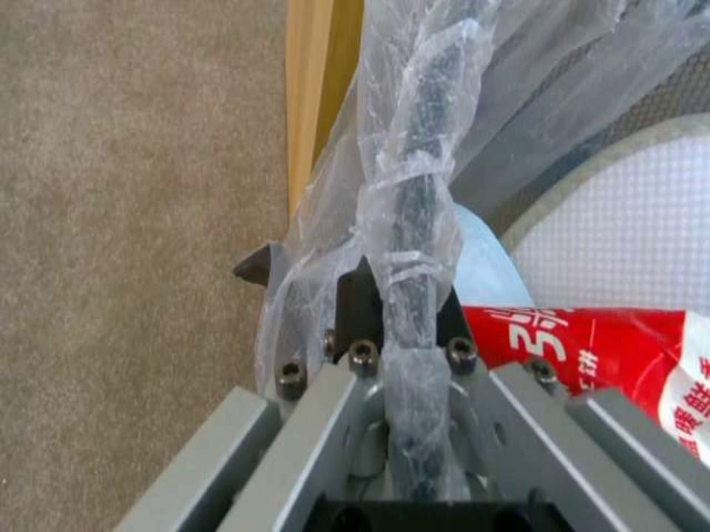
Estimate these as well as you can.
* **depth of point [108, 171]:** 17 inches
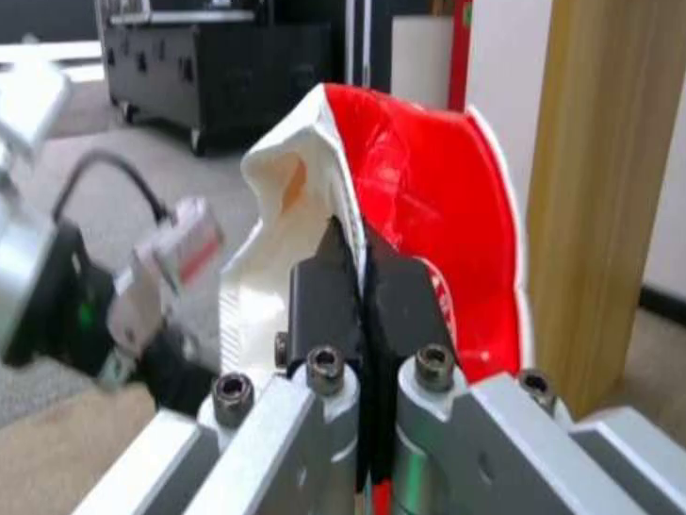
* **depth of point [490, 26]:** 50 inches
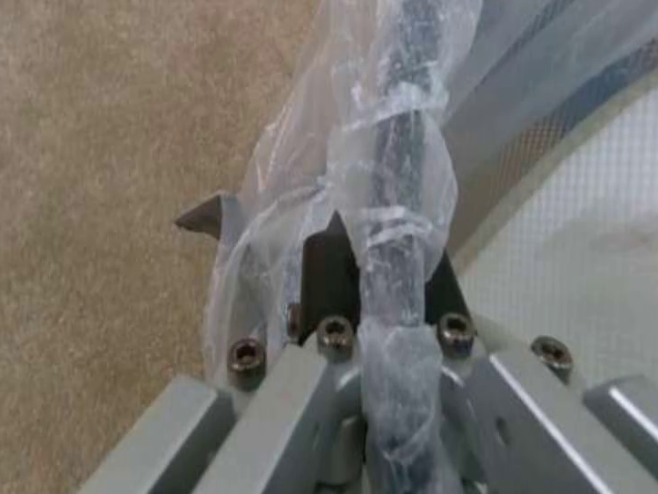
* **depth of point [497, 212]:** 8 inches
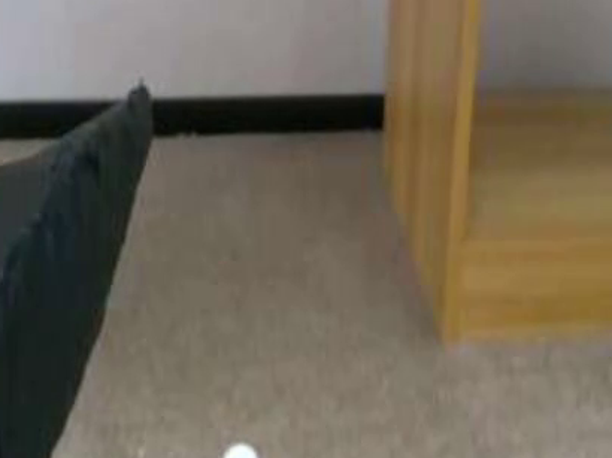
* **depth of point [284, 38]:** 46 inches
